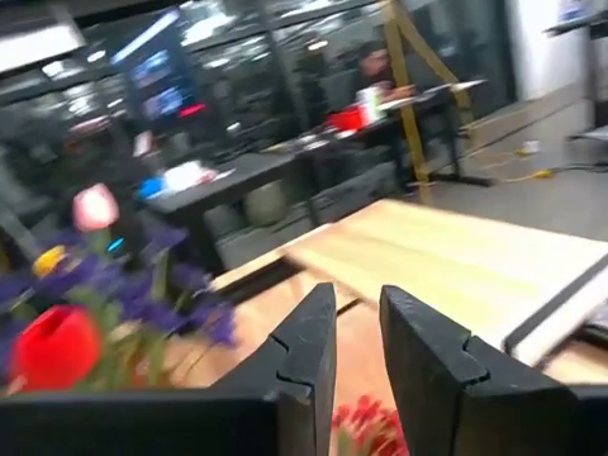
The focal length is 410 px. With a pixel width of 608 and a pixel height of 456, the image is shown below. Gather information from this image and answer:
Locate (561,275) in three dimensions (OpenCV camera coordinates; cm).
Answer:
(23.0, 4.3, 35.3)

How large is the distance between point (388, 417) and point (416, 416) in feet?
1.273

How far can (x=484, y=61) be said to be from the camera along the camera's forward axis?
4.778 m

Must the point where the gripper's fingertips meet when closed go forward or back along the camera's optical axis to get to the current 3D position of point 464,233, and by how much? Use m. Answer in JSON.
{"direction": "forward", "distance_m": 0.381}

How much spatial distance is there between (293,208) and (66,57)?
218.8cm

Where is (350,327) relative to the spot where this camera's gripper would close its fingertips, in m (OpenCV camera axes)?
(0.058, 0.140, 0.543)

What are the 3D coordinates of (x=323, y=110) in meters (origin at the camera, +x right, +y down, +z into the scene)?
(0.209, -1.218, 4.265)

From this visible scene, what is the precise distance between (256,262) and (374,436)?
2.039 feet

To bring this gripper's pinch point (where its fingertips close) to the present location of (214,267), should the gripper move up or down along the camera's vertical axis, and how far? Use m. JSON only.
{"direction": "down", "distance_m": 0.109}

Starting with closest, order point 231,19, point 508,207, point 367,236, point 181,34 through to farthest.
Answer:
point 367,236 → point 181,34 → point 508,207 → point 231,19

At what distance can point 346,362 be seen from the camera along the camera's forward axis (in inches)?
22.60

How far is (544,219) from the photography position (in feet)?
8.062

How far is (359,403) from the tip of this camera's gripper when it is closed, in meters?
0.422

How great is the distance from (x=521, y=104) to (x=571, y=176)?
2.560 m

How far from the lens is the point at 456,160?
11.370 ft

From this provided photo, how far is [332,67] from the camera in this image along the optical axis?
4213 mm

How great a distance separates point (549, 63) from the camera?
4699mm

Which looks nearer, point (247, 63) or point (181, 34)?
point (181, 34)

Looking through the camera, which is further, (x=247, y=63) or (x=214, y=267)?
(x=247, y=63)

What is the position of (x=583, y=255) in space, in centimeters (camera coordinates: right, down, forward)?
(26.1, 2.6, 36.9)

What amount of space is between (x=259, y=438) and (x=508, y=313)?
348 millimetres

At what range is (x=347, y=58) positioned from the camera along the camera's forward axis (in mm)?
4254

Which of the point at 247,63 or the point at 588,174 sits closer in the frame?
the point at 588,174

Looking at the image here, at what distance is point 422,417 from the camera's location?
74 millimetres

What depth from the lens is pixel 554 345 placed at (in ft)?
0.881

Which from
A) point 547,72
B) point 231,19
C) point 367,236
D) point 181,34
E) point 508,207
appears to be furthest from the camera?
point 547,72

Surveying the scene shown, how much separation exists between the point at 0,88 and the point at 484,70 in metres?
4.832
